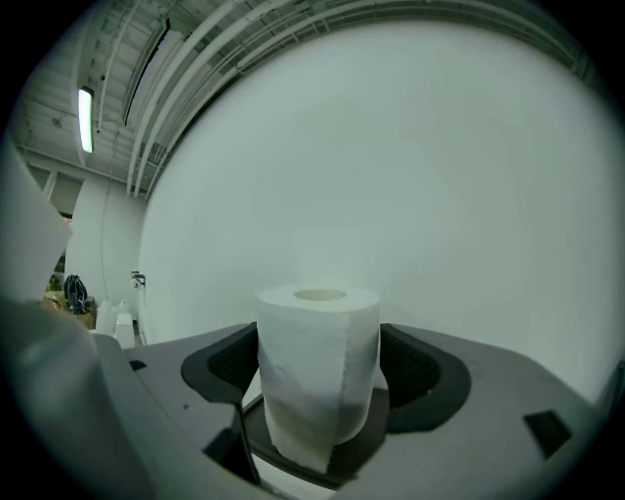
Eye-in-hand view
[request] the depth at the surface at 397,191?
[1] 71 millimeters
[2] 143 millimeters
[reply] 2
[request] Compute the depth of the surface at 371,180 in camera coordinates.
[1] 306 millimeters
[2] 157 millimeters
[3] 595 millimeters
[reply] 2
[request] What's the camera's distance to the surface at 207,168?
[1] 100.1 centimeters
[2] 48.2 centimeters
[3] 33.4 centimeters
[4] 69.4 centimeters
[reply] 3
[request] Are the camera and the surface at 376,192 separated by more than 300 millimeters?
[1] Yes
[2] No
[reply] 2
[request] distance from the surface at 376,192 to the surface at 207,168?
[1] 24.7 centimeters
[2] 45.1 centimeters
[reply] 2
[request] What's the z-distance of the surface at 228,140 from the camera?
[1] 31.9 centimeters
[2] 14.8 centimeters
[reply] 1
